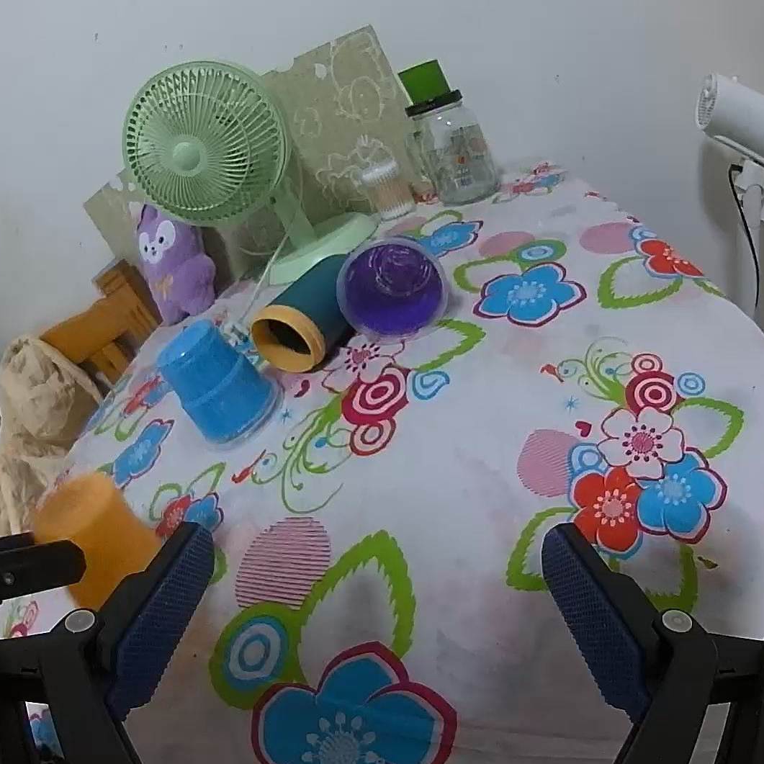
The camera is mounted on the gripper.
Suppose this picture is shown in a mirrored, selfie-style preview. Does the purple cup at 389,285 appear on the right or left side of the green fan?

Left

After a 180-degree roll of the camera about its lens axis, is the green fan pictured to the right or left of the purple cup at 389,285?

Right

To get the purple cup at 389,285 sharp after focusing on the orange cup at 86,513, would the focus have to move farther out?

Yes

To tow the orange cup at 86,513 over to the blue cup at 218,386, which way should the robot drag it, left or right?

Right

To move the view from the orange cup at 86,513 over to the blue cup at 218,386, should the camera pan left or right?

Right

